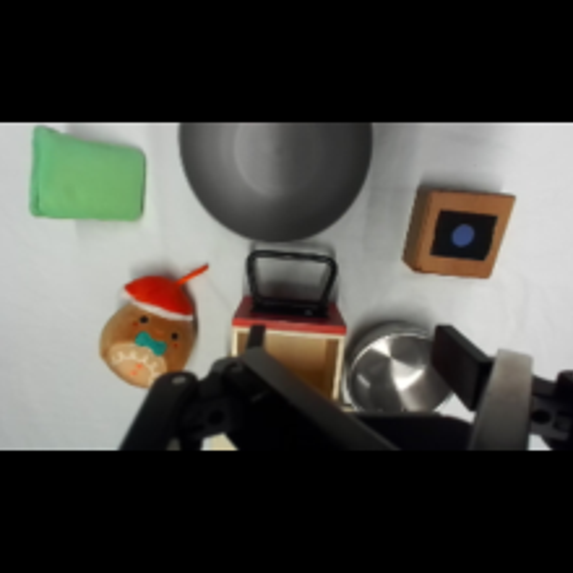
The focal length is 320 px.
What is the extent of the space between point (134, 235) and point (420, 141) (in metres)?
0.344

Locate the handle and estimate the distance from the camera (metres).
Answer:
(293, 274), 0.393 metres

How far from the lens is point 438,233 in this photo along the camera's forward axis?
0.333m

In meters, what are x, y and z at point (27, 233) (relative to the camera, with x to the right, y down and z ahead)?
(-0.314, -0.065, 0.384)

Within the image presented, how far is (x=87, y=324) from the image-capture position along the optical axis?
16.66 inches

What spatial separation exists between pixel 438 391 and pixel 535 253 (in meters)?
0.205

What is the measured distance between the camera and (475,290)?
393 mm

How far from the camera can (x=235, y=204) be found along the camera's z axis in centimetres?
33.9

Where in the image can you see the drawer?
(290, 337)

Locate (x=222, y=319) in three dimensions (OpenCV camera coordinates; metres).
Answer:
(-0.084, 0.043, 0.416)

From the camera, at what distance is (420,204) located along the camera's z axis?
13.49 inches

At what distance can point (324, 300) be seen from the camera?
0.365 metres

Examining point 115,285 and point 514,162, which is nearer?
point 514,162

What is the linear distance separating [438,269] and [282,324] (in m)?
0.182

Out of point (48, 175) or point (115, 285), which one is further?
point (115, 285)

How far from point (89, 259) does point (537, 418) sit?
0.444m

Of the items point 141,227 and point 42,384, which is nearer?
point 141,227

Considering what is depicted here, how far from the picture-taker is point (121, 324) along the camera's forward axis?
0.351m

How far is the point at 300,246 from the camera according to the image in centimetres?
38.1
